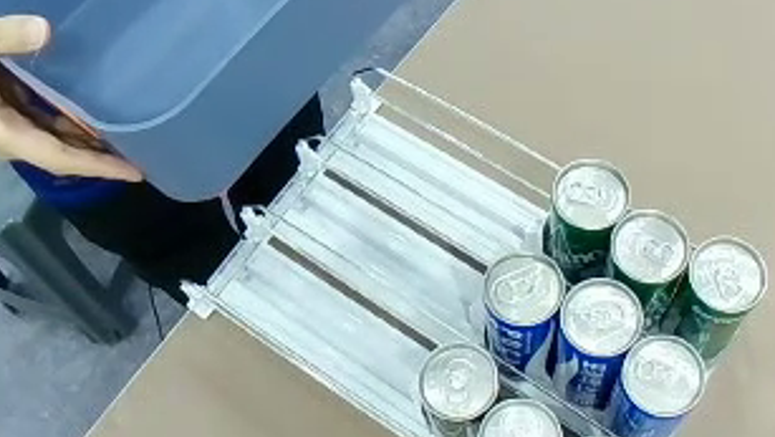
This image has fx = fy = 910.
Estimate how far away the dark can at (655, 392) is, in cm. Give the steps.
Actual size ~ 4.7 cm
Edge pixels: (624, 369), (685, 415)
Apparent size = sqrt((685 - 624)**2 + (415 - 369)**2) = 76 px
Distance = focal length * actual size / apparent size = 910 * 4.7 / 76 = 56.3 cm
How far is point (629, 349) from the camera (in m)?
0.541
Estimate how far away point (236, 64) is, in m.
0.447
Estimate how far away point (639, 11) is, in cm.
79.4
